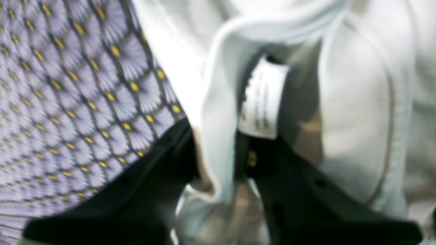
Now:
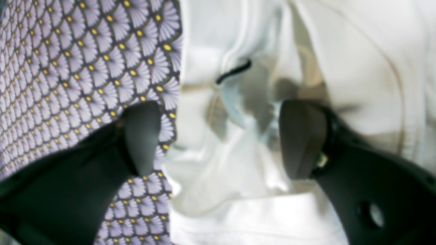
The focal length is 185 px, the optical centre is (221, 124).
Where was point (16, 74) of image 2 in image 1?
out of view
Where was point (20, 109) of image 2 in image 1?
out of view
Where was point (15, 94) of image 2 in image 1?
out of view
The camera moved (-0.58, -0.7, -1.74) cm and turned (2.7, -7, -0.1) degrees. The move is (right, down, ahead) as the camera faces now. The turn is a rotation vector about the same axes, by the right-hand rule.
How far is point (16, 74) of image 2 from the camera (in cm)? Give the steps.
In image 1: out of view, so can't triangulate
Depth by eye ~ 24.3 cm
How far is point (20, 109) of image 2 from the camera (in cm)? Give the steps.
In image 1: out of view, so can't triangulate
Depth by eye ~ 26.5 cm
